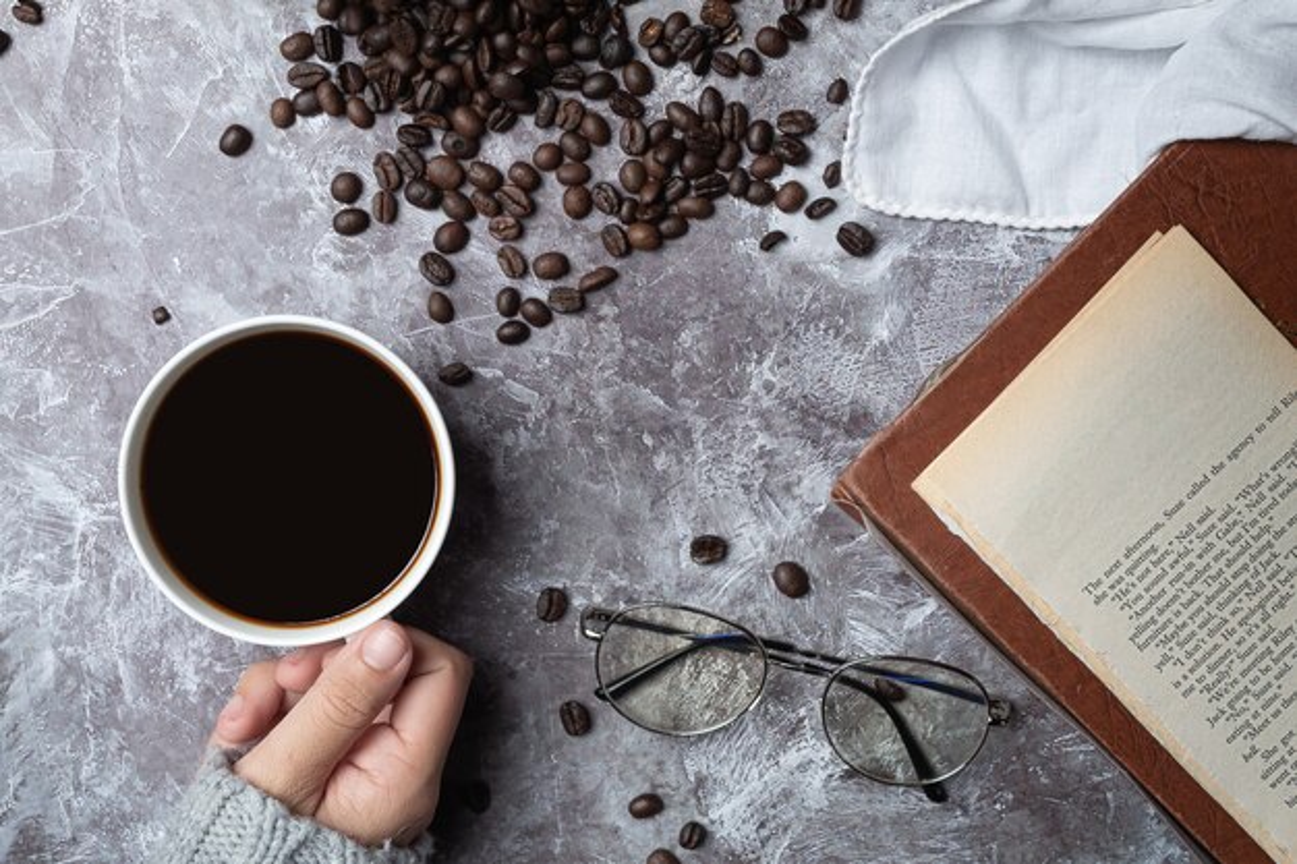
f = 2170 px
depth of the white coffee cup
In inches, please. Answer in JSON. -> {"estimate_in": 23.8}
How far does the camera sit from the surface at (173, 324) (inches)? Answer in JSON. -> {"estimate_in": 26.2}
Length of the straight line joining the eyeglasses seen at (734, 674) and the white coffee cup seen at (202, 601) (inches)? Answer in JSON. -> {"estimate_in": 6.4}
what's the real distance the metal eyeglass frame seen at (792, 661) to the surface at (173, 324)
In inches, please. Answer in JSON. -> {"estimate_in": 8.5}
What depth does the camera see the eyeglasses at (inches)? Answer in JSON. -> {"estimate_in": 26.1}
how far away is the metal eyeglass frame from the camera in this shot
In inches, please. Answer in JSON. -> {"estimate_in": 26.1}
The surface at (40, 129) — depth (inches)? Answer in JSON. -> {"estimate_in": 26.3}
